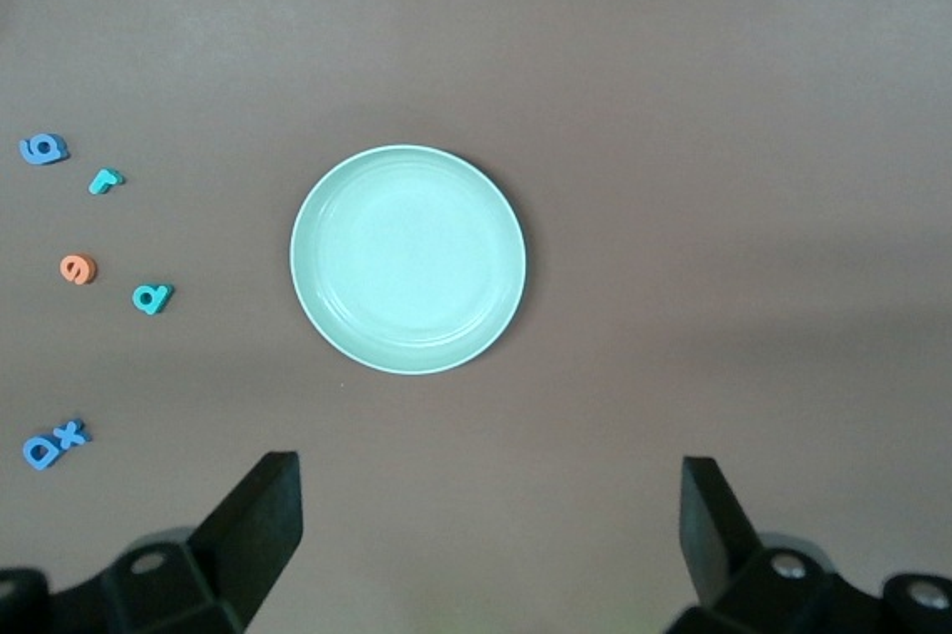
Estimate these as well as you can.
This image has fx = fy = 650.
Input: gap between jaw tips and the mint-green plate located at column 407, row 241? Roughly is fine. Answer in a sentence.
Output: The straight-line distance between the gripper tips and the mint-green plate located at column 407, row 241 is 16 in.
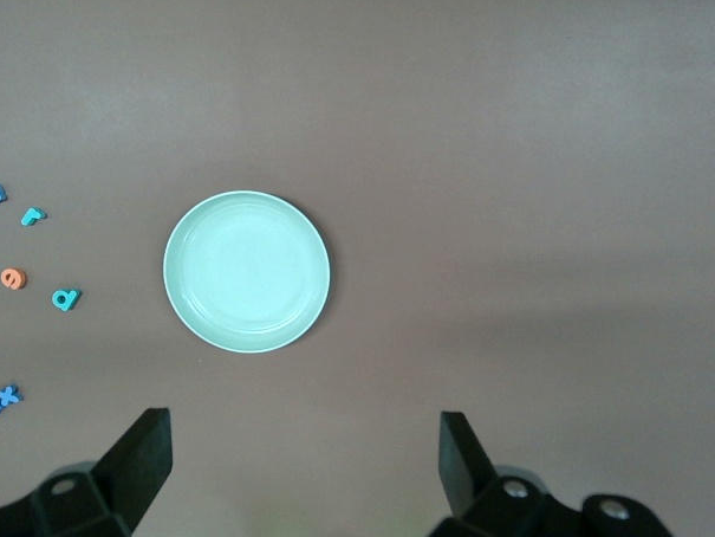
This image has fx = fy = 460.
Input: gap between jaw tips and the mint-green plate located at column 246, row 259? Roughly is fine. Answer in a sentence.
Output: The straight-line distance between the gripper tips and the mint-green plate located at column 246, row 259 is 16 in.
